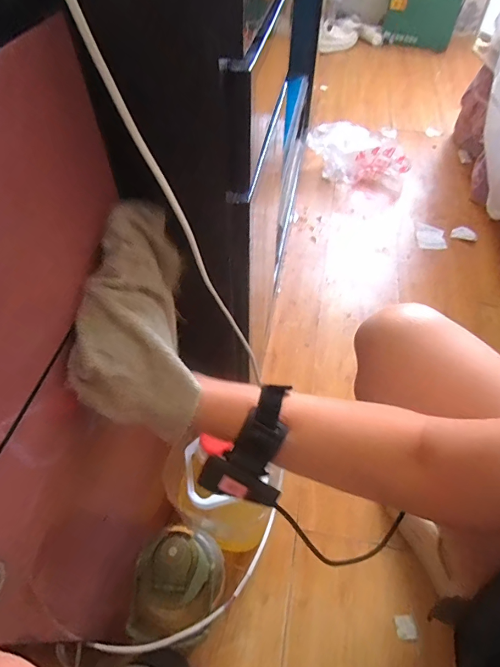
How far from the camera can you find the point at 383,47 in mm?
1866

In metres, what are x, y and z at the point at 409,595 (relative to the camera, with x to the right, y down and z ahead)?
(0.260, 0.427, 0.644)

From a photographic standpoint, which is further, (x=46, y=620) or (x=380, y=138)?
(x=380, y=138)

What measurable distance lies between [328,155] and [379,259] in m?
0.415

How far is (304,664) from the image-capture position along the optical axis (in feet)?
1.953

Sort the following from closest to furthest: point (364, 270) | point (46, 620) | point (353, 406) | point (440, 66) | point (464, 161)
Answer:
point (353, 406) → point (46, 620) → point (364, 270) → point (464, 161) → point (440, 66)

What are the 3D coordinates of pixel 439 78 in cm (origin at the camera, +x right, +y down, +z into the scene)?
(82.8, -111.7, 173.2)

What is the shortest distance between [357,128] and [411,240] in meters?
0.392

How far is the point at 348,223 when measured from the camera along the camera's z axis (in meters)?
1.200

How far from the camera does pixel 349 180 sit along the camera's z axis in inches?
51.10

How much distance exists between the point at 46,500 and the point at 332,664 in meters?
0.492

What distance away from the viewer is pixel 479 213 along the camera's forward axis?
4.017 ft

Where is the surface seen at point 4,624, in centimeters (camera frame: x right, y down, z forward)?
(-28.7, 34.0, 46.2)

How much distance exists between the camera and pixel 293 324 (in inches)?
38.67

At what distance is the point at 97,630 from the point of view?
525 millimetres

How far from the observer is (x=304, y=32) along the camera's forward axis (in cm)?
105.4

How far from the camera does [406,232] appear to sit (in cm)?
116.2

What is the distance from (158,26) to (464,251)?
109.0 cm

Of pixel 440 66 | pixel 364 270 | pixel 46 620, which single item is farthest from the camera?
pixel 440 66

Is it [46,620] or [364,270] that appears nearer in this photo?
[46,620]

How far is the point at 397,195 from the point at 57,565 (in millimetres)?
1289

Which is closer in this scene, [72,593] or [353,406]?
[353,406]

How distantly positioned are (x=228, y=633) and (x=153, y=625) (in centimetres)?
17.2
